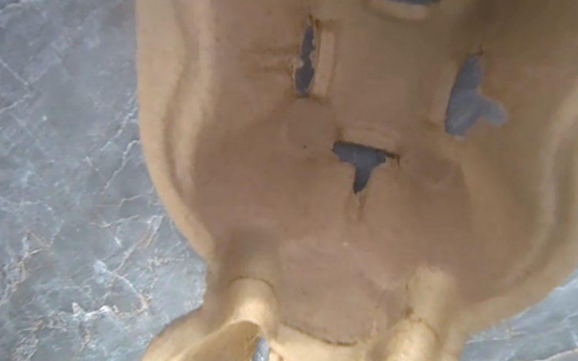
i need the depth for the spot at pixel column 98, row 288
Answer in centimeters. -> Approx. 17.1 centimeters
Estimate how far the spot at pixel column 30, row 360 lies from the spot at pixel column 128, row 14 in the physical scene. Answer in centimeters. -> Approx. 15.7 centimeters
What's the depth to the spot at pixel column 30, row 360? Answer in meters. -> Approx. 0.194 meters
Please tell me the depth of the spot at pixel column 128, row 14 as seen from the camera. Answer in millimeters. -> Approx. 133 millimeters
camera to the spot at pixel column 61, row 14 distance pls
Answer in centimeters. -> Approx. 13.9 centimeters
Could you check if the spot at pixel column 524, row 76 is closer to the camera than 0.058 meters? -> Nope
